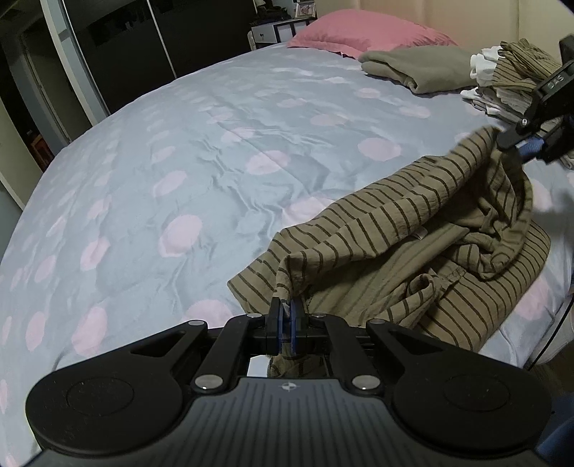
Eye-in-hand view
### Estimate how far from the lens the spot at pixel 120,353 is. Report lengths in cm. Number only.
6.1

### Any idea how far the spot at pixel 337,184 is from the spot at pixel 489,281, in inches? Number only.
8.9

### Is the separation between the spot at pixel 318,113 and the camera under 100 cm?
yes

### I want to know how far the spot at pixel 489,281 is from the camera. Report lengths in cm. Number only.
19.3

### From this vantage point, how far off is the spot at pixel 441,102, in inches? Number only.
19.1

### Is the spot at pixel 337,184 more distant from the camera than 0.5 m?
no

